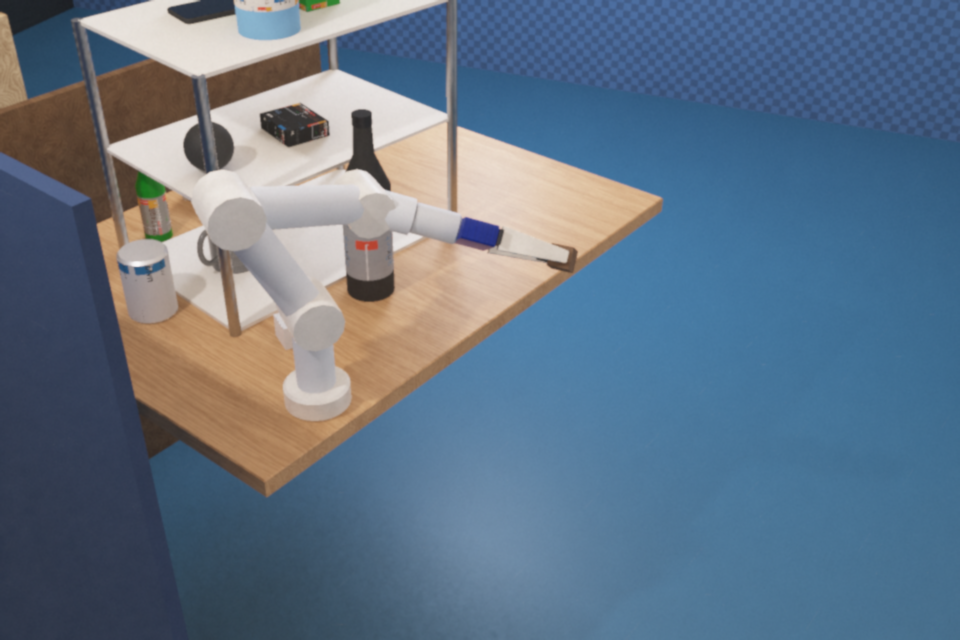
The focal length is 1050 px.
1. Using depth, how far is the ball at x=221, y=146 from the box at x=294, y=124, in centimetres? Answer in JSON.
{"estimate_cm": 16}
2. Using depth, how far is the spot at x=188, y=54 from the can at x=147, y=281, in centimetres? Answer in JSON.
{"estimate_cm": 34}
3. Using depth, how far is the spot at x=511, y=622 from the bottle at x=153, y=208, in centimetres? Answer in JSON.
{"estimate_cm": 103}
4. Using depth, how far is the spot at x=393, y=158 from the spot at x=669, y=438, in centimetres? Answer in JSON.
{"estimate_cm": 97}
